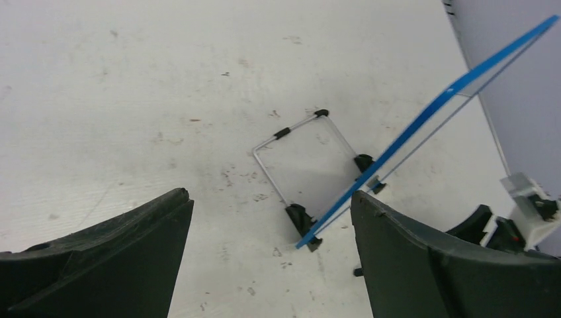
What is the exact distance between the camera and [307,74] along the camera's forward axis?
50.2cm

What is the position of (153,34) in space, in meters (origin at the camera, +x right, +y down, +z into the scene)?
(-0.178, -0.181, 0.403)

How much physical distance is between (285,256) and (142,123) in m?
0.259

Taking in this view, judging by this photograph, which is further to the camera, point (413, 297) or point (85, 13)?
point (85, 13)

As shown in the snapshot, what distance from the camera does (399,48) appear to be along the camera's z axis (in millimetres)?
637

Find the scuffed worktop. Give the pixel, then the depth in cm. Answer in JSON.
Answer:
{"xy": [132, 99], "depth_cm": 36.8}

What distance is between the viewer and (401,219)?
3.96 inches

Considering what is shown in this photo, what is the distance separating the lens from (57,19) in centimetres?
35.6

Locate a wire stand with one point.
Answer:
[284, 132]

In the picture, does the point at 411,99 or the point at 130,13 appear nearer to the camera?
the point at 130,13

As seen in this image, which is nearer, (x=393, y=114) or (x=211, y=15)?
(x=211, y=15)

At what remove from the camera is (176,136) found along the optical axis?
1.243 ft

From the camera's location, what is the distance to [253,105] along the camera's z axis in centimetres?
44.0

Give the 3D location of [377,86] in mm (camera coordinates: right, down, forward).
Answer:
(198, -153, 572)

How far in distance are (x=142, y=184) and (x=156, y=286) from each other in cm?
26.7

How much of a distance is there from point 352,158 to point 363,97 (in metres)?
0.132

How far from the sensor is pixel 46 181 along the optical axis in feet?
1.009

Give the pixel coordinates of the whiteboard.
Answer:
[411, 147]

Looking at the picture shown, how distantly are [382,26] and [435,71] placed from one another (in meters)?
0.171

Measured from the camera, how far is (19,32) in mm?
334
